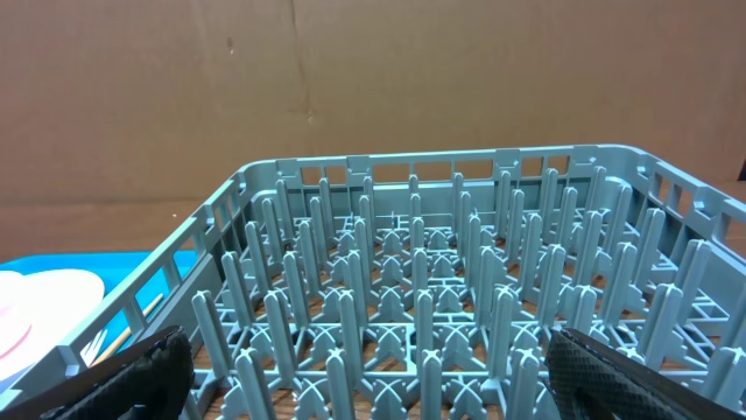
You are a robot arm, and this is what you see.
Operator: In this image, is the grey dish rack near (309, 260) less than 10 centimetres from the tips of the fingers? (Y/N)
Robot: N
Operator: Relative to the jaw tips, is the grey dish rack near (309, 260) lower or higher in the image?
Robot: higher
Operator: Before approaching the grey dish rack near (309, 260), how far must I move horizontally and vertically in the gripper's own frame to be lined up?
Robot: 6.3 centimetres left; 13.8 centimetres down
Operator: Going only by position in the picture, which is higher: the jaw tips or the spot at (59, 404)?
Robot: the jaw tips
